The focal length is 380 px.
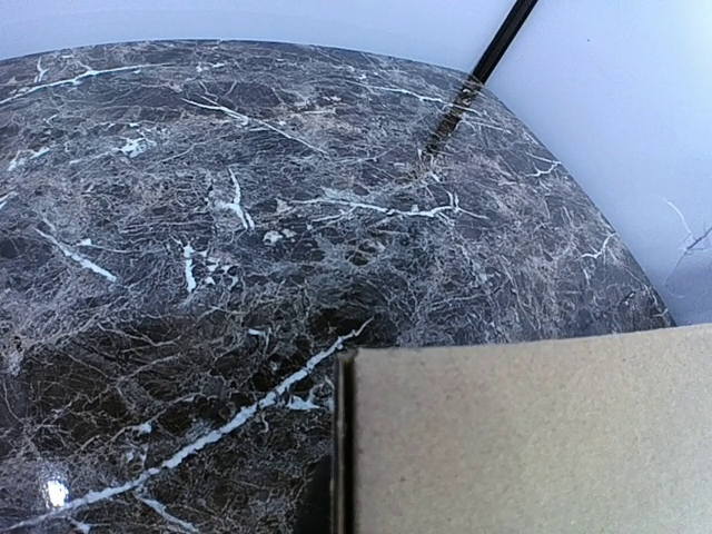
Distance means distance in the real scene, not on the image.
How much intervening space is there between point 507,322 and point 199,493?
29.0 cm

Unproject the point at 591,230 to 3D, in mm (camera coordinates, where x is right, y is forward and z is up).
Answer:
(391, 522, 61)

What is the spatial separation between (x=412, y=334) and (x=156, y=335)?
184 mm

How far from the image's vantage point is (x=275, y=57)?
47.7 cm

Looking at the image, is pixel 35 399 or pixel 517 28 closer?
pixel 35 399

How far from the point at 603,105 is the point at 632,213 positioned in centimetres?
22.2

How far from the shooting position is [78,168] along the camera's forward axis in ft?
0.857

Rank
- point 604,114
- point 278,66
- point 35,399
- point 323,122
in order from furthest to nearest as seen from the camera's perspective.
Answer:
1. point 604,114
2. point 278,66
3. point 323,122
4. point 35,399

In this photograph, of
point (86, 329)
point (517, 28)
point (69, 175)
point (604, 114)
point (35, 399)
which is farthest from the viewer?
point (517, 28)

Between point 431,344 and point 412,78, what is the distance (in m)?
0.495

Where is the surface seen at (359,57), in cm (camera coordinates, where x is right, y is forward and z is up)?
(2.3, 57.5, 35.6)

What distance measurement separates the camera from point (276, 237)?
0.967ft

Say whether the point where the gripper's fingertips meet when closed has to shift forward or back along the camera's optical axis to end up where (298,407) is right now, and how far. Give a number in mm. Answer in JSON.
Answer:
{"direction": "forward", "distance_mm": 132}

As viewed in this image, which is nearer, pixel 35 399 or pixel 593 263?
pixel 35 399

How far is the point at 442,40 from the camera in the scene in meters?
0.681

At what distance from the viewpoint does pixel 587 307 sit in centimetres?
39.8

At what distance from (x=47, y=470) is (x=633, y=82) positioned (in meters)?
0.935

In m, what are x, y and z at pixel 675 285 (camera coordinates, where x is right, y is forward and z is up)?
(0.629, 0.539, -0.031)

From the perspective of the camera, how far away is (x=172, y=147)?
1.022 ft

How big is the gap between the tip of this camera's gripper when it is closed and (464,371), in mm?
54

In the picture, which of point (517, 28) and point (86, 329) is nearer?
point (86, 329)

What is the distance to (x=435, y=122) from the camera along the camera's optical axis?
516 millimetres

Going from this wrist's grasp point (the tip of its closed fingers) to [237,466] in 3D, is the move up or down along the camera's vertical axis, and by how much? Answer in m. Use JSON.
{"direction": "down", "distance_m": 0.058}

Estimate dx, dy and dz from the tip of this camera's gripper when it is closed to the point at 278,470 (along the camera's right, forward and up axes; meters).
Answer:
(-0.042, 0.105, -0.062)

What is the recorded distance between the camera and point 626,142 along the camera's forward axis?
0.573m

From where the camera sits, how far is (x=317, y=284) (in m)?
0.283

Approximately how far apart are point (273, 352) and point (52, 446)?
153 mm
